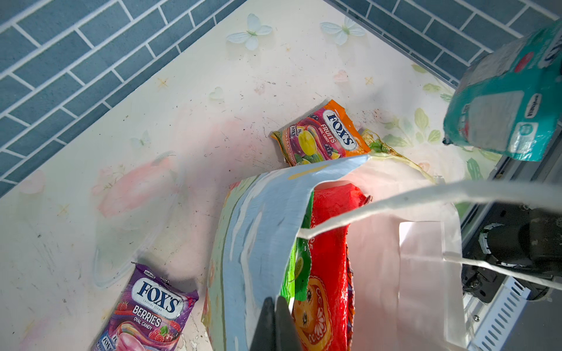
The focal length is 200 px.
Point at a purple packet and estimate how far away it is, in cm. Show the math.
Pixel: (145, 324)
Edges: (116, 306), (178, 337)
Size in the image = √((178 − 116)² + (337 − 306)²) = 69 px
Actual size ≈ 12.0 cm
Distance = focal length × actual size / size in the image = 200 × 12.0 / 69 = 34.8 cm
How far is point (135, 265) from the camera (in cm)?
36.6
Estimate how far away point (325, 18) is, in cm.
50.8
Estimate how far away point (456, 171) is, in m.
0.41
